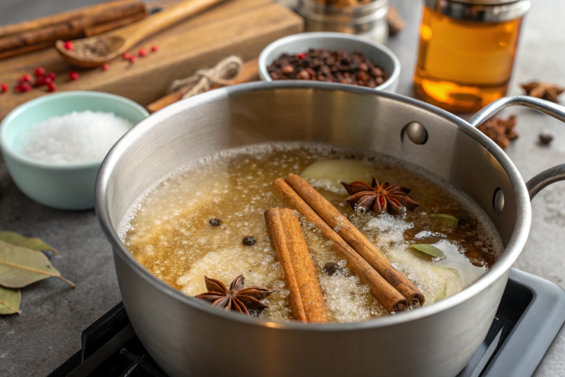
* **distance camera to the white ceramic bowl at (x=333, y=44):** 55.7cm
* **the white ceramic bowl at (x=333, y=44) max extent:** 9.2cm
